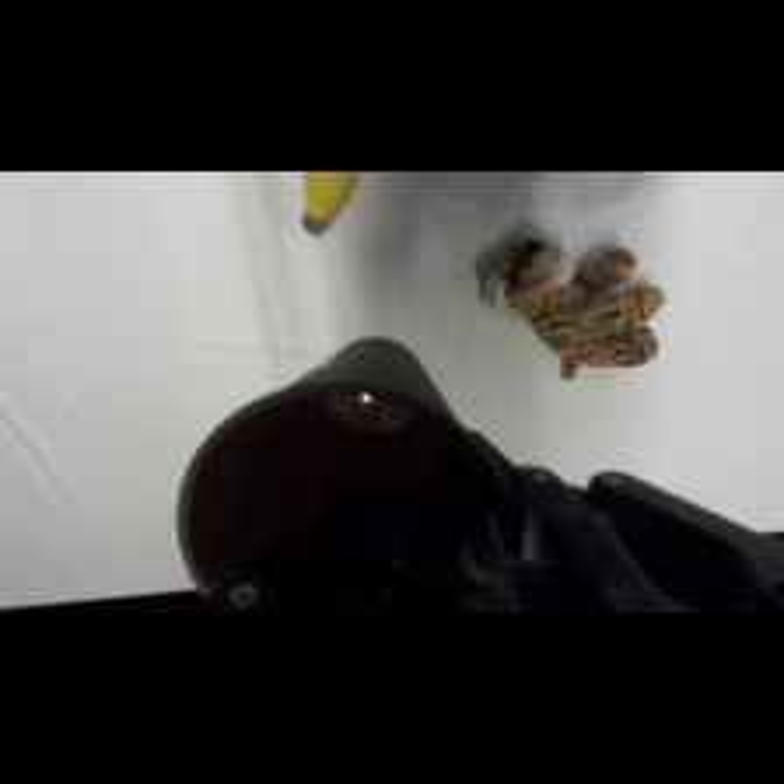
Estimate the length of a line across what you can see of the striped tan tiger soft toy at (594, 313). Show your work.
Physical size ~ 13.1 cm
Endpoints: (518, 240), (645, 361)
Size in pixels = sqrt((645 - 518)**2 + (361 - 240)**2) = 175 px
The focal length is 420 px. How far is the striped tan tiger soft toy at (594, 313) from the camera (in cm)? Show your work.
Distance from the camera = focal length * physical size / size in pixels = 420 * 13.1 / 175 = 31.4 cm
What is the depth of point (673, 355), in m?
0.390
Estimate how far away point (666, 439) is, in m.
0.422
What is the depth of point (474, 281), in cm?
37.1
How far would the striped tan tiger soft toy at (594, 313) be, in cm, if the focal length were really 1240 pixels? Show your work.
Distance from the camera = focal length * physical size / size in pixels = 1240 * 13.1 / 175 = 92.8 cm
